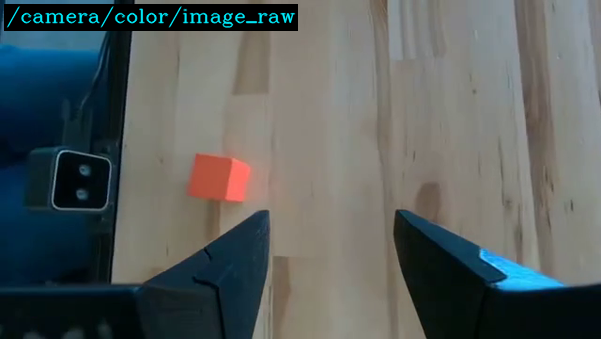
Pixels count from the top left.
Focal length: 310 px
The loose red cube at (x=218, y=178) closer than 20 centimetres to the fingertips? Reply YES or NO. YES
